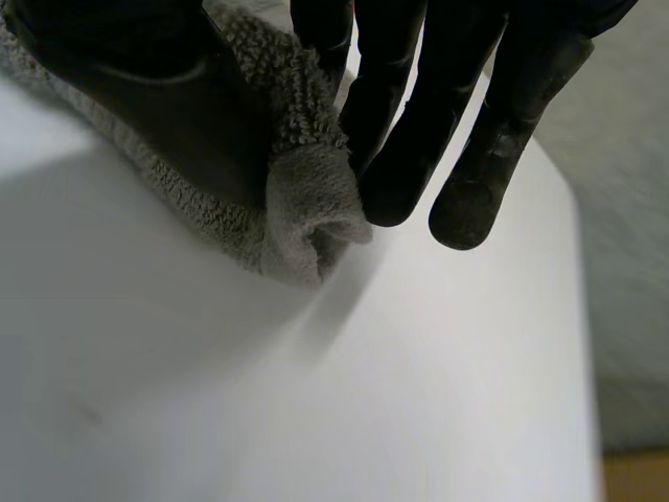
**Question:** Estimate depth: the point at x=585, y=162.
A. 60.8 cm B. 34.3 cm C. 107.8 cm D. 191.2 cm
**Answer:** A. 60.8 cm

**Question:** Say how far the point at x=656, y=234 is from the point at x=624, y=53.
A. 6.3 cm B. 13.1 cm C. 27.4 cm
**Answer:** C. 27.4 cm

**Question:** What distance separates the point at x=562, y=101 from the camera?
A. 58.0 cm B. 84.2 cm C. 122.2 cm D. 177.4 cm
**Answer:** A. 58.0 cm

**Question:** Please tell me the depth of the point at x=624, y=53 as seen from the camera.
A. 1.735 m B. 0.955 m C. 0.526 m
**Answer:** C. 0.526 m

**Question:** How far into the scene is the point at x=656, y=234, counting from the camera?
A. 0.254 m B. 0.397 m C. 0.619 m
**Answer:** C. 0.619 m

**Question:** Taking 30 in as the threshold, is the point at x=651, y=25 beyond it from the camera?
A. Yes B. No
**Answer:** B. No

